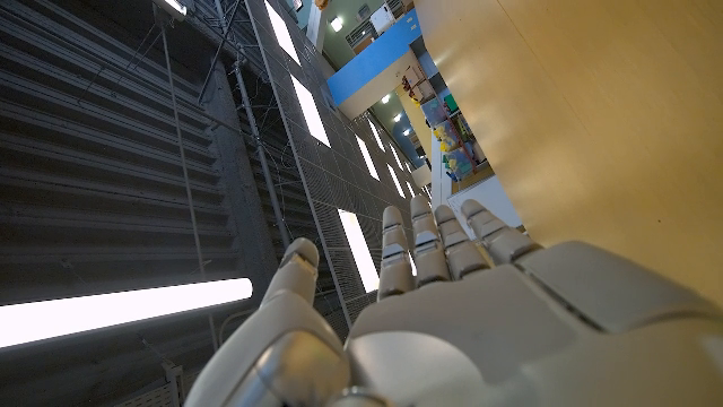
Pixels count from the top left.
Camera distance of the point at <218, 216>? Tell me briefly. Looks like 2.79 m.
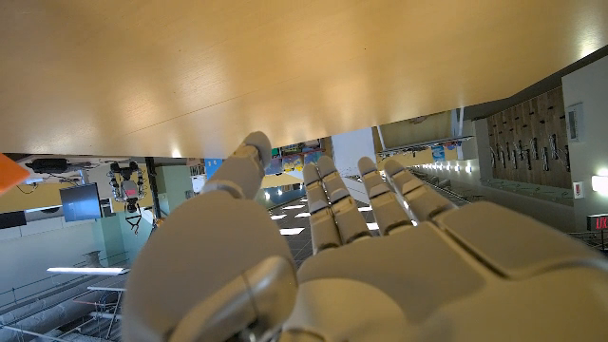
Camera distance of the point at <237, 317>? Tell me briefly. Looks like 0.07 m.
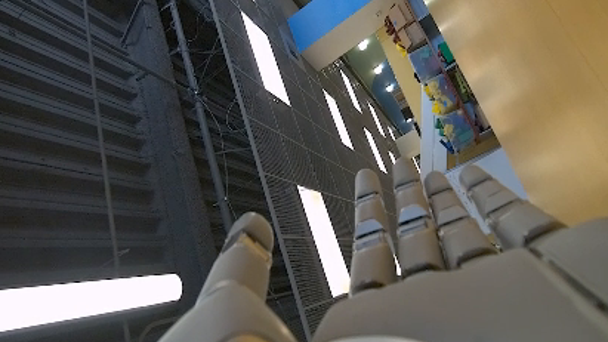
Camera distance of the point at <110, 86>? Tell me briefly. Looks like 3.17 m.
